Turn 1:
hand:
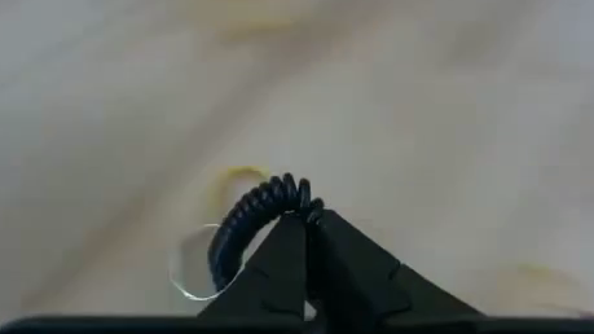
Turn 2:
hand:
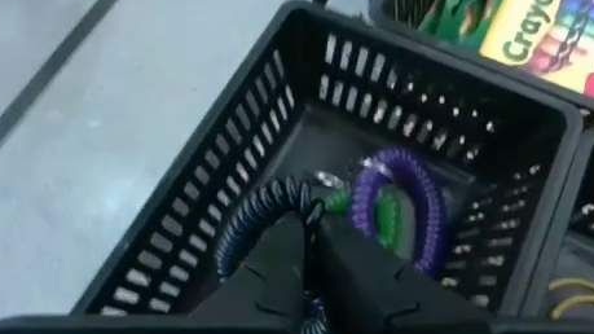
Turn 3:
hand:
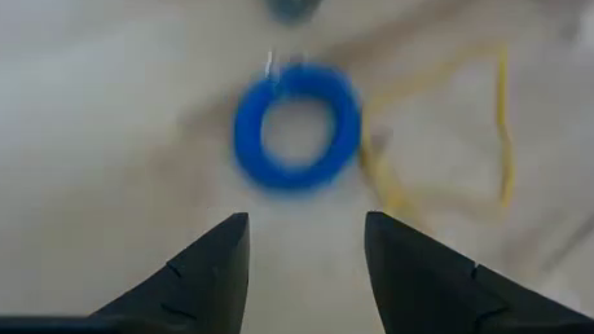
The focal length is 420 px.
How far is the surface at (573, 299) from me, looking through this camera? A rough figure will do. about 19 centimeters
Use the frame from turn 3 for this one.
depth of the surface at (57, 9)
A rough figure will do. about 15 centimeters
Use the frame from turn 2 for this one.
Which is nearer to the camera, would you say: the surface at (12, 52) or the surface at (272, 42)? the surface at (272, 42)
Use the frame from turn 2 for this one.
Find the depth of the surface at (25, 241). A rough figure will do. about 115 centimeters
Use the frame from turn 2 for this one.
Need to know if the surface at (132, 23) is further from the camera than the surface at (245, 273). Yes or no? yes
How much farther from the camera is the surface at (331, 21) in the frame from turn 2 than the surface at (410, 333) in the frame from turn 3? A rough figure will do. 7 centimeters
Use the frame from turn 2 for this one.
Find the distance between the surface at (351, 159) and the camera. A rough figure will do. about 19 centimeters
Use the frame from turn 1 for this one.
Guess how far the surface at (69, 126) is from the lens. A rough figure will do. about 13 centimeters
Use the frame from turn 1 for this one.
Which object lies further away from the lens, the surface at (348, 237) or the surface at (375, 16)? the surface at (375, 16)
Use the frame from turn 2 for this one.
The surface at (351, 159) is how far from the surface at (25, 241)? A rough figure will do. about 127 centimeters
